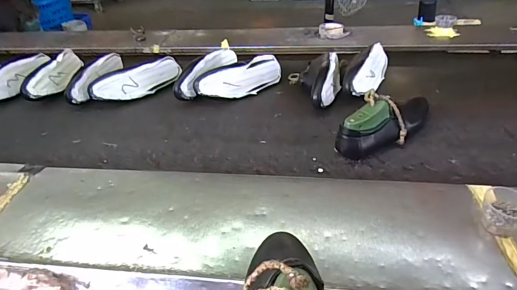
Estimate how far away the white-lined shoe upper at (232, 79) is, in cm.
99.2
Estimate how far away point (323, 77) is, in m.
0.93
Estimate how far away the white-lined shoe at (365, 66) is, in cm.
97.5
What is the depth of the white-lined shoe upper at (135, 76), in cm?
103.5
